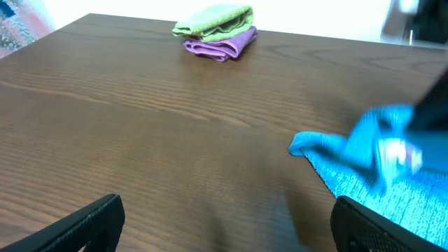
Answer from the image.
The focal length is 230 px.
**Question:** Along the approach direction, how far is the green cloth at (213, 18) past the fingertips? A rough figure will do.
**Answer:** Roughly 41 centimetres ahead of the tips.

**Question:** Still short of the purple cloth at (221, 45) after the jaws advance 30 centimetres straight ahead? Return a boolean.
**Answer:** True

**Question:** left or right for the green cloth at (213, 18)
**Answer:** My answer: left.

